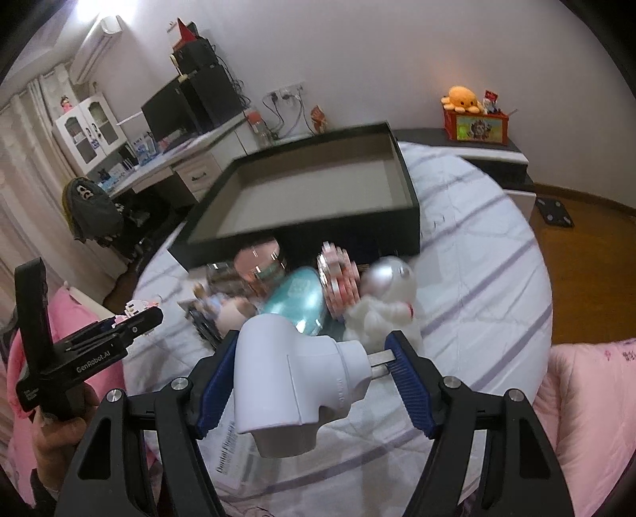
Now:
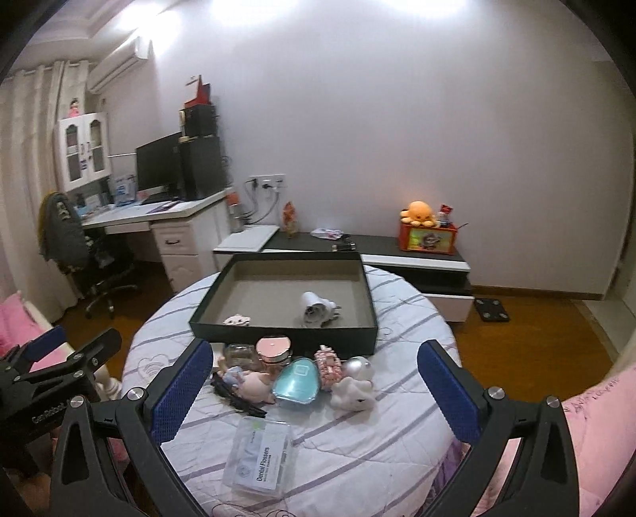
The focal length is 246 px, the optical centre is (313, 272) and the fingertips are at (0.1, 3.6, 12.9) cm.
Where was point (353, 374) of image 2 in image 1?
[380, 291]
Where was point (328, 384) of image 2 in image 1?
[338, 311]
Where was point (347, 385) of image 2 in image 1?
[364, 313]
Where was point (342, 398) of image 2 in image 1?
[360, 336]
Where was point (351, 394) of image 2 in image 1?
[372, 330]
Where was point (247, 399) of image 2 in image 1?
[221, 339]
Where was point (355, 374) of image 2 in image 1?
[382, 291]
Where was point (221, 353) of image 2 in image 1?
[205, 279]
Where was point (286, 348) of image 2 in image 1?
[273, 256]
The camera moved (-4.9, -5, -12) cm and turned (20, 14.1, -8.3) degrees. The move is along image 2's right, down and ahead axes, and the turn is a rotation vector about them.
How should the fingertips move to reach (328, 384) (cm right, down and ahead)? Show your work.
Match in image 1: (338, 311)
Lens distortion: small
Without the rotation = (338, 311) rotated by (-20, -14.1, 8.3) degrees = (262, 408)
Disparity in x = 262 - 328 = -66 px
Pixels from centre = 262 - 313 = -51 px
Depth = (focal length × move right - pixels from centre × move ahead) / disparity = (246 × (-4.9) - (-51) × (-12)) / (-66) = (-1205.4 - 612) / (-66) = -1817.4 / (-66) = 27.5 cm
Right of the camera ≈ 1.9 cm
Down from the camera ≈ 13.6 cm
Offset = (right, down, depth) - fingertips = (1.9, 13.6, 27.5) - (0.1, 3.6, 12.9) = (1.8, 10.0, 14.6) cm
Between the fingers? no
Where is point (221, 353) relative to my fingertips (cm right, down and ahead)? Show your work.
Match in image 1: (205, 279)
Lens distortion: small
Without the rotation = (205, 279) rotated by (-20, -14.1, 8.3) degrees = (104, 353)
Disparity in x = 104 - 221 = -117 px
Pixels from centre = 104 - 313 = -209 px
Depth = (focal length × move right - pixels from centre × move ahead) / disparity = (246 × (-4.9) - (-209) × (-12)) / (-117) = (-1205.4 - 2508) / (-117) = -3713.4 / (-117) = 31.7 cm
Right of the camera ≈ -13.1 cm
Down from the camera ≈ 11.5 cm
Offset = (right, down, depth) - fingertips = (-13.1, 11.5, 31.7) - (0.1, 3.6, 12.9) = (-13.2, 7.9, 18.8) cm
Between the fingers? no
